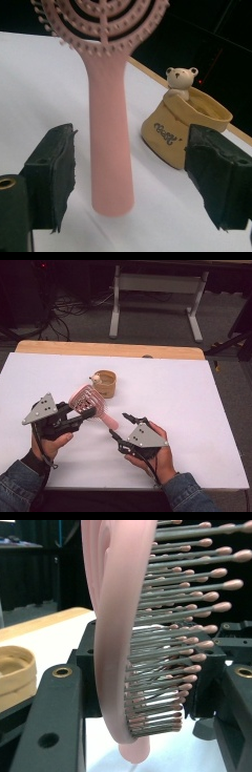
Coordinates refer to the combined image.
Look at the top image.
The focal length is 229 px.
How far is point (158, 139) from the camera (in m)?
0.270
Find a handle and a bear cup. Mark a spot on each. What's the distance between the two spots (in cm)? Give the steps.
Handle: at (110, 130), depth: about 13.8 cm
Bear cup: at (182, 128), depth: about 24.7 cm
Difference in the image plane: about 7.7 cm
Depth difference = 24.7 - 13.8 = 10.9 cm
Total distance = sqrt(difference in the image plane^2 + depth difference^2) = sqrt(7.7^2 + 10.9^2) = 13.3 cm
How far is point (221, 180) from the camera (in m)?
0.076
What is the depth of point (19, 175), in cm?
6.8
